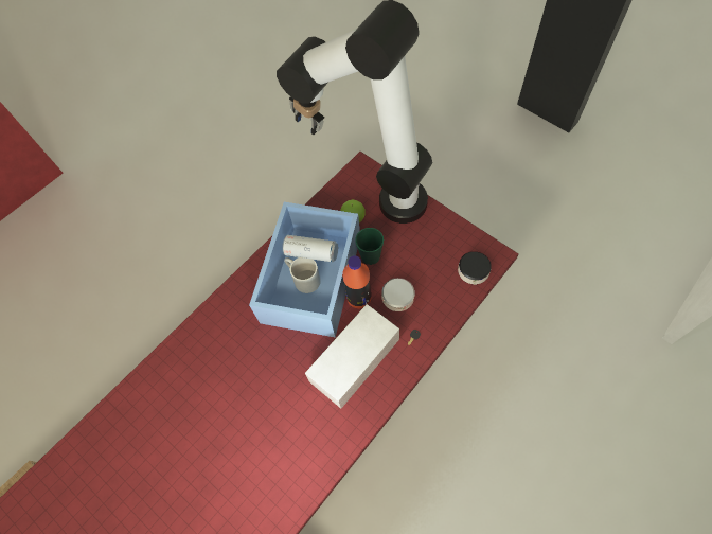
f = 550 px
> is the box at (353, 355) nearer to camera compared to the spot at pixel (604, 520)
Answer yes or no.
Yes.
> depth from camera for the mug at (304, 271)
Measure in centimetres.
148cm.
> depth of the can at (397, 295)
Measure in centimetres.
140cm.
